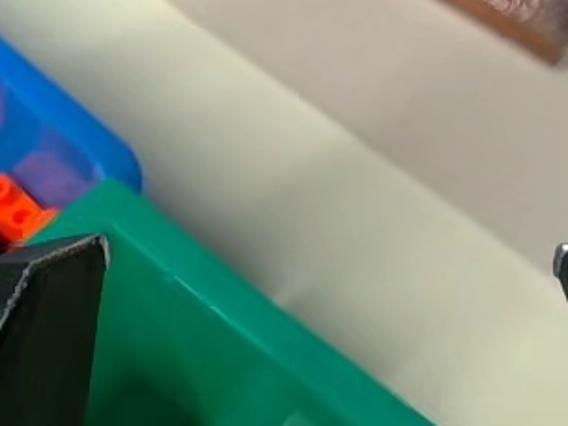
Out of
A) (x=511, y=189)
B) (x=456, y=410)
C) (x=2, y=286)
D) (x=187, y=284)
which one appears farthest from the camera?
(x=511, y=189)

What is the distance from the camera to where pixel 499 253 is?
24.4 centimetres

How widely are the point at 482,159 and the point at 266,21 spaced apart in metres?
0.104

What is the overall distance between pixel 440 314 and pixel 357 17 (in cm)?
13.8

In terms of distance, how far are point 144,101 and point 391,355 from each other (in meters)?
0.126

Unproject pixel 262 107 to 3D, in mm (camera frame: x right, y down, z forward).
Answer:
(-8, -38, 273)

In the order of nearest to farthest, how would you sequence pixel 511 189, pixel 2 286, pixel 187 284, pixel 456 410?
1. pixel 2 286
2. pixel 187 284
3. pixel 456 410
4. pixel 511 189

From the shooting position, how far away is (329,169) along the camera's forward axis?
0.259 metres

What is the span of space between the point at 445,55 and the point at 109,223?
0.580 feet

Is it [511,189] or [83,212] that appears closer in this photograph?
[83,212]

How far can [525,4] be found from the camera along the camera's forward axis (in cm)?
29.5

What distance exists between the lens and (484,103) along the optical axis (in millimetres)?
283

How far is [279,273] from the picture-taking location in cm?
22.9

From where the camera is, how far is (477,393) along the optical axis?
21.1cm

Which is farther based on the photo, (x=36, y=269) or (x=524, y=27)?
(x=524, y=27)

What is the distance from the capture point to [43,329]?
7.4 cm

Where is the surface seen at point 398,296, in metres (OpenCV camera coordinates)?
(0.036, 0.026, 0.230)

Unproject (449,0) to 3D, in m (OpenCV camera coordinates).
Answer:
(0.069, -0.089, 0.313)

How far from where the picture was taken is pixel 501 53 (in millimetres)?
298

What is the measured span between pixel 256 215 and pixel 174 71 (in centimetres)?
7.2

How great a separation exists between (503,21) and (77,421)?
0.865 ft

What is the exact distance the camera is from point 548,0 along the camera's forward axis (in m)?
0.296
